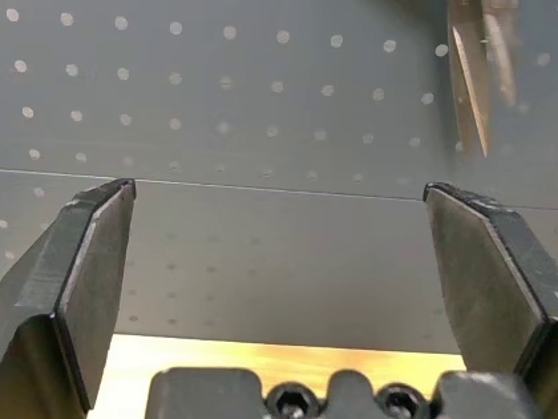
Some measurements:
1. Report the point-to-point distance between the point at x=251, y=120 and the pegboard @ x=221, y=77. I need it in centimeters.
2.6 cm
2. Find which of the point at x=48, y=133 and the point at x=198, y=353 lies farther from the camera.
the point at x=198, y=353
3. Tell me the distance between the camera and the pegboard @ x=221, y=77. I need it in centimeters.
23.9 cm
4. i need the depth for the point at x=27, y=391
I need it in centimeters.
7.6 cm
5. Which object has the greater depth, the point at x=424, y=116 or the point at x=5, y=36?
the point at x=424, y=116
